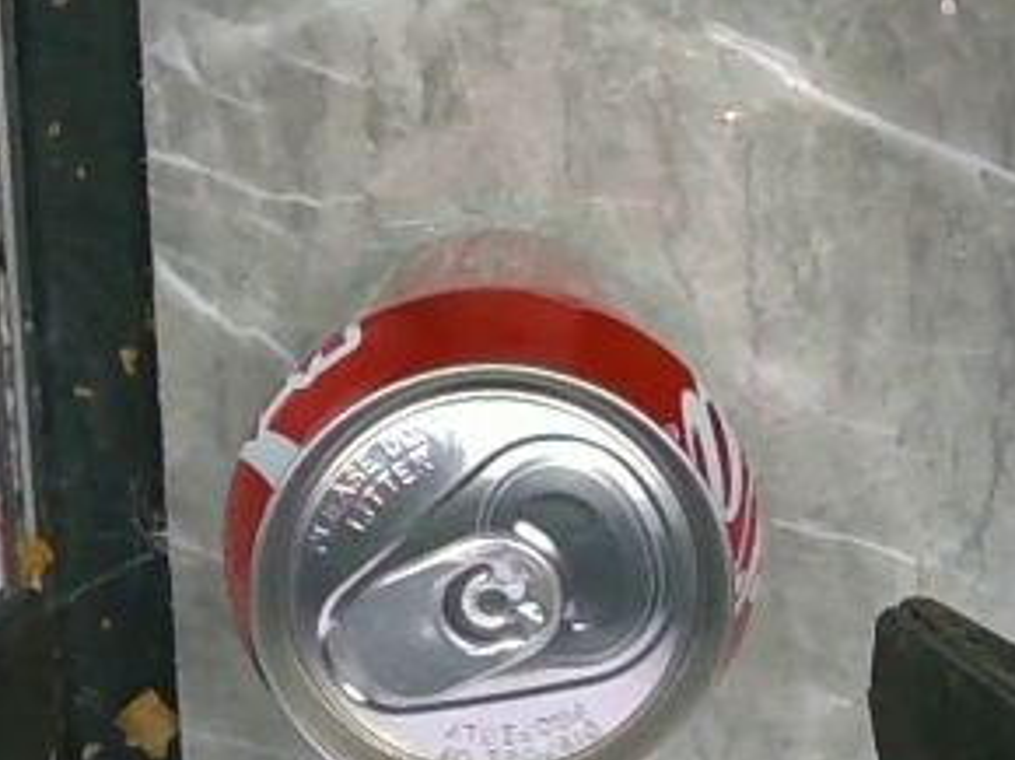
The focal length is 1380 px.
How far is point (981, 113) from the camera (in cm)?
25.4
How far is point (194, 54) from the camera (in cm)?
25.0
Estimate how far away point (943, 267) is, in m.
0.261
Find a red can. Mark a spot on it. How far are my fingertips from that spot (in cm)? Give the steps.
Where the fingertips would meet: at (487, 608), depth ≈ 14.9 cm
Red can: at (495, 516), depth ≈ 15.1 cm
Ahead = object depth − fingertip depth = 15.1 − 14.9 = 0.2 cm
Right of the fingertips ≈ 0.1 cm
Down from the fingertips ≈ -1.0 cm
Straight-line distance = √(ahead² + right² + down²) = √(0.2² + 0.1² + (-1.0)²) = 1.0 cm
